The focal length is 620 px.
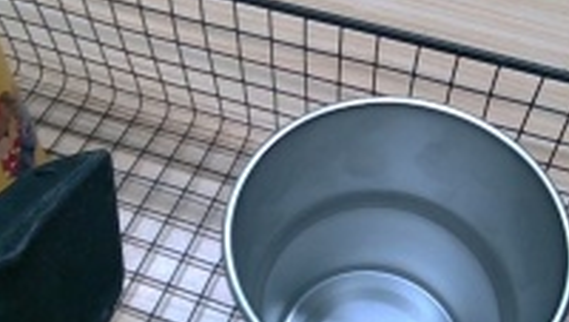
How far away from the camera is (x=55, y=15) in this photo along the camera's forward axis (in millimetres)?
323

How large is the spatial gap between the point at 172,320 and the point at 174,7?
0.171 metres

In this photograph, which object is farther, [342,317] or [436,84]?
[436,84]

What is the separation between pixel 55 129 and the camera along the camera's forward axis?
275 mm

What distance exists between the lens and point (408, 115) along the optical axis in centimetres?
16.4

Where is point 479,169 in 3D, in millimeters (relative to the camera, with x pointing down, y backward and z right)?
(2, -163, 52)

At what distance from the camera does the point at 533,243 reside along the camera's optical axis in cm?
15.0

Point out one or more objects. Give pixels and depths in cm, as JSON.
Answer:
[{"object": "plain steel cup", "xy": [402, 277], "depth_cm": 20.5}]

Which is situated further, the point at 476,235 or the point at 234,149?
the point at 234,149

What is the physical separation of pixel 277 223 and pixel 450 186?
0.050 metres

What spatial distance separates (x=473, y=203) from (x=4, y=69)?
0.454 ft

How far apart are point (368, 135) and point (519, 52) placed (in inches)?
6.22

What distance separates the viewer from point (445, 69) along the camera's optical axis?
288 mm

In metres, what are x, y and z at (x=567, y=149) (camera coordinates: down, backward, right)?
(-0.005, -0.255, 0.120)

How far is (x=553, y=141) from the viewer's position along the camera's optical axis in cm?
25.3

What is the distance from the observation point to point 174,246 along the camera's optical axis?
0.772 feet

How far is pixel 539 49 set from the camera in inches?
11.49

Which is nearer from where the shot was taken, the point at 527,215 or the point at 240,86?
the point at 527,215
